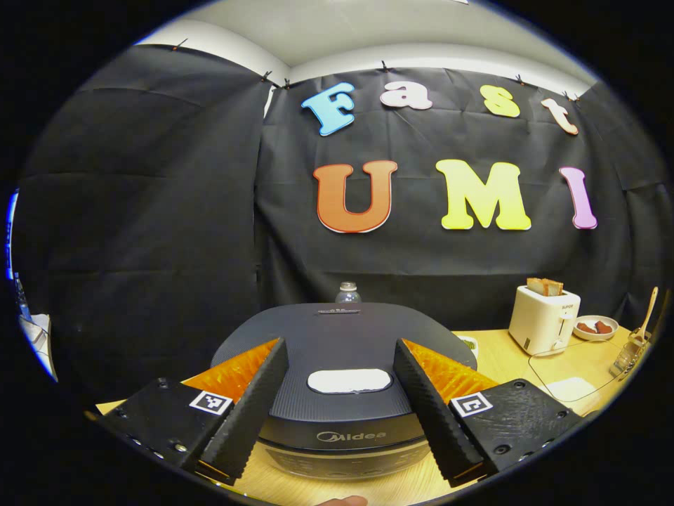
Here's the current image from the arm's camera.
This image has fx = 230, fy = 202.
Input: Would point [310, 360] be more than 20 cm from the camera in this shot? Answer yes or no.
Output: no
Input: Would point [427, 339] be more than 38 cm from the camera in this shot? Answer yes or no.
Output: no
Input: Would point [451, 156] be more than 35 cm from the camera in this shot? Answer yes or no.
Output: yes
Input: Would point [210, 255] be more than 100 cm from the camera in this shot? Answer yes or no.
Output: no
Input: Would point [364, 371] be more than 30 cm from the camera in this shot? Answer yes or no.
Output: no
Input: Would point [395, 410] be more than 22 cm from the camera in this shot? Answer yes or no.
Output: no
